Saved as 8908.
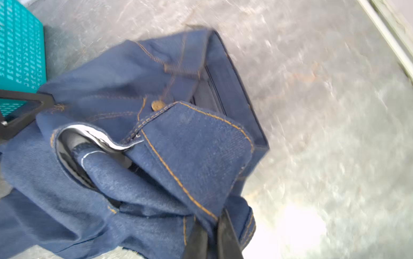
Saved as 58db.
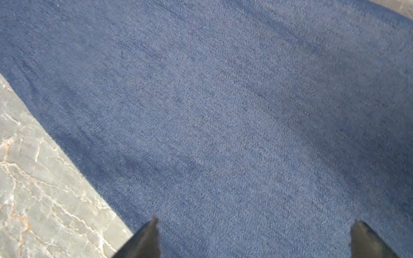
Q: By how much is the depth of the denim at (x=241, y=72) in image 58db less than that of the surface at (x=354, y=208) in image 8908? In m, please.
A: 0.034 m
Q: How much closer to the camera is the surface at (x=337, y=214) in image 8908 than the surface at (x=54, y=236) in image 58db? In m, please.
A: 0.047 m
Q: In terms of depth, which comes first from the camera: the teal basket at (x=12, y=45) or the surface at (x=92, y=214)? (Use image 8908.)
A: the surface at (x=92, y=214)
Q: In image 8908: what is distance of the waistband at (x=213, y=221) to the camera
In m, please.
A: 0.085 m
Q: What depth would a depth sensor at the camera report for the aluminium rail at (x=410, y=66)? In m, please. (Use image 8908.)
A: 0.214 m
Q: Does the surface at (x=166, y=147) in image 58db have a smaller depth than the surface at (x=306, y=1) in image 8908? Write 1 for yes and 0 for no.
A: 1
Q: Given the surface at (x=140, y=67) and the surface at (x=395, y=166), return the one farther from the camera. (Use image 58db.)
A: the surface at (x=140, y=67)
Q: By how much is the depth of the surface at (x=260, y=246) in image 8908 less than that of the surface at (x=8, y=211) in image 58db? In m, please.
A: 0.048 m
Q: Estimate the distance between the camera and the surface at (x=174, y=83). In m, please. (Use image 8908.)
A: 0.259 m
